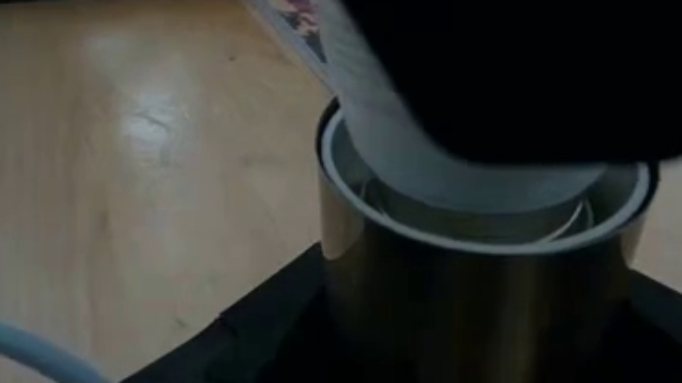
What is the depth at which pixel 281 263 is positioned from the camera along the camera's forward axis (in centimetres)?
16.7

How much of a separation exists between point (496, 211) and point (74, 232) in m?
0.142

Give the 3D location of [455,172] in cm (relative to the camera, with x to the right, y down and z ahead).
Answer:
(1.2, -0.2, 6.3)

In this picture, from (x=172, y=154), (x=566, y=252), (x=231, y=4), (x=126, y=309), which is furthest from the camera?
(x=231, y=4)

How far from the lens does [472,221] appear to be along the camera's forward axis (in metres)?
0.067

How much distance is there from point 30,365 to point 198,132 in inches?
4.06

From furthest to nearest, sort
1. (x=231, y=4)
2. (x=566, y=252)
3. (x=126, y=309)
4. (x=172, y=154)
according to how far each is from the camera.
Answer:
(x=231, y=4)
(x=172, y=154)
(x=126, y=309)
(x=566, y=252)

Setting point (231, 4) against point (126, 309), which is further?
point (231, 4)

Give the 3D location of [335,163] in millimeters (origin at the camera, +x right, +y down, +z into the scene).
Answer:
(0, -3, 71)

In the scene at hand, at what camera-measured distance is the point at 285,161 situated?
0.670 feet

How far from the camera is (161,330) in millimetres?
145

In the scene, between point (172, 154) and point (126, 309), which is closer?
point (126, 309)

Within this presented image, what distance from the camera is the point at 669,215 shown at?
0.188 meters

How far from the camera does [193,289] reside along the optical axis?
6.23 inches

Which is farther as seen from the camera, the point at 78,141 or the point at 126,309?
the point at 78,141

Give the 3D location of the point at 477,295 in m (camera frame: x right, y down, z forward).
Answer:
(0.015, 0.011, 0.064)

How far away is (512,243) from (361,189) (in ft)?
0.061

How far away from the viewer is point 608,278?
0.223 feet

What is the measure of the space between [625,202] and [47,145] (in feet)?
0.635

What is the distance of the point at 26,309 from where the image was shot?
147 mm

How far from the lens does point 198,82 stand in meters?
0.247

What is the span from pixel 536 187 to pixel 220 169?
149mm

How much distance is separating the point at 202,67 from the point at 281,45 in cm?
4.0
